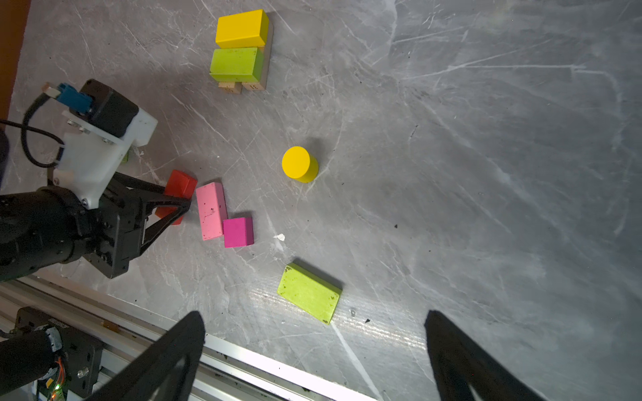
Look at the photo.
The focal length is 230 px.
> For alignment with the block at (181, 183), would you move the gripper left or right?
left
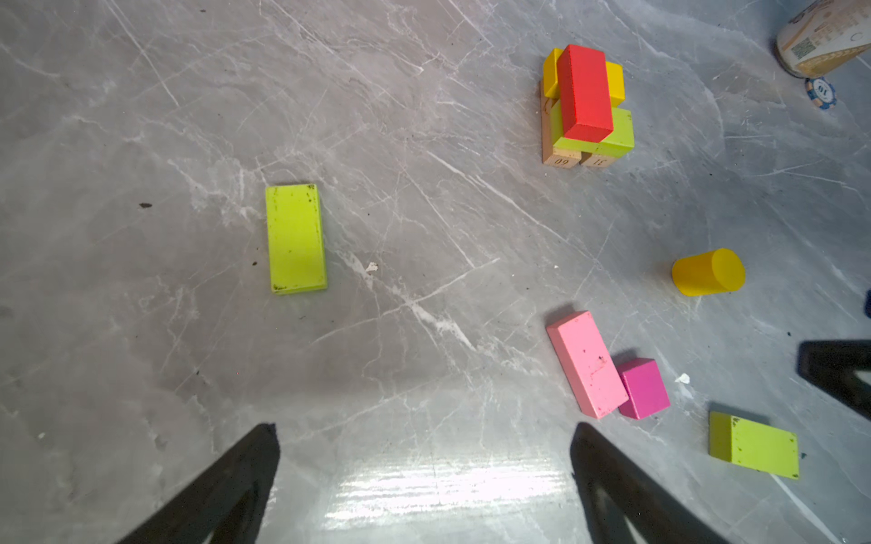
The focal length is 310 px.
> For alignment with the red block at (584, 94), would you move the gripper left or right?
right
